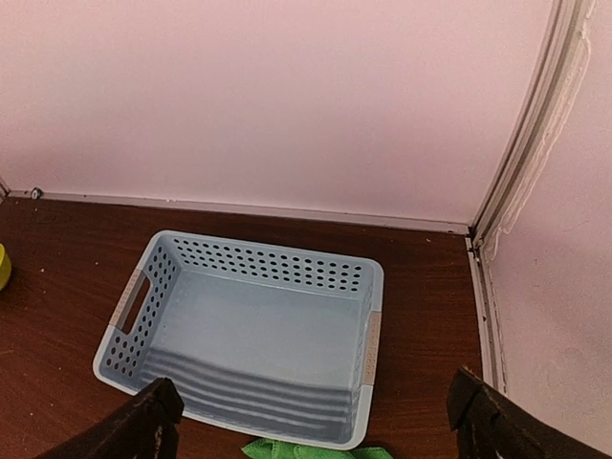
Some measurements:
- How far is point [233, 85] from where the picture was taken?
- about 15.4in
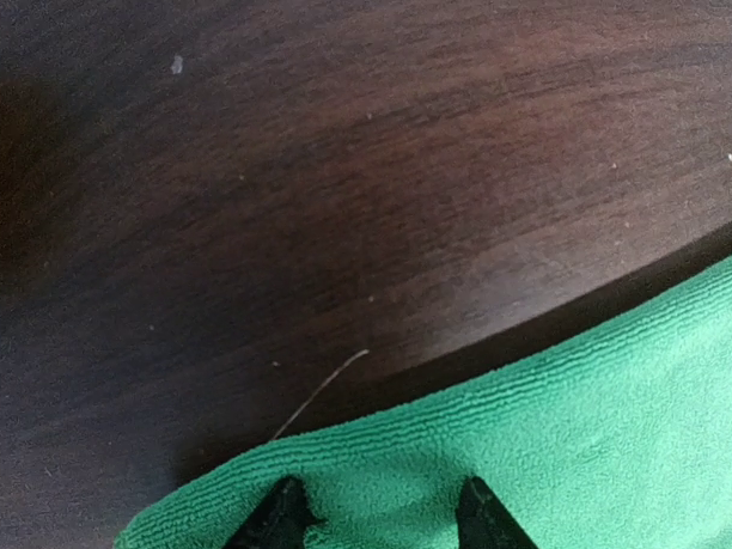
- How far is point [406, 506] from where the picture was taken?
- about 3.5in
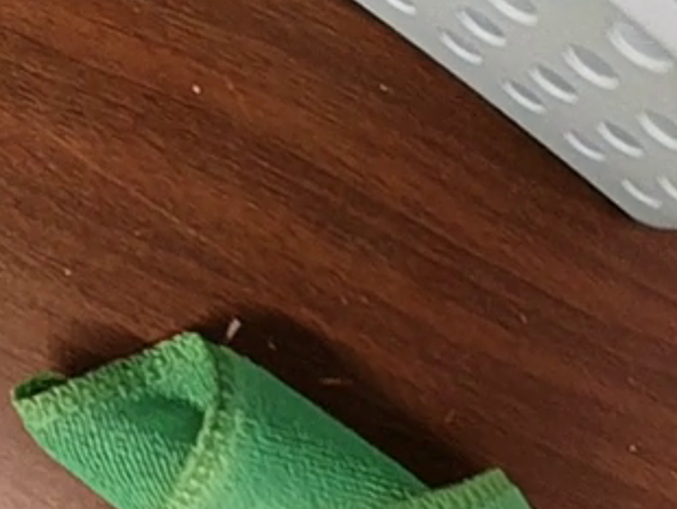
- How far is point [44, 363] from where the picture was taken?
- about 5.7in
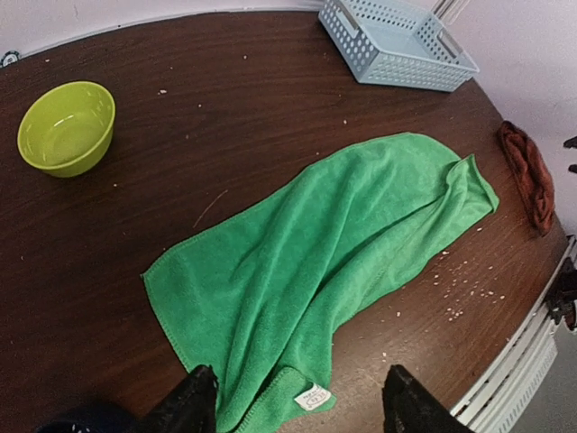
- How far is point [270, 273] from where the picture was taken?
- about 11.4in
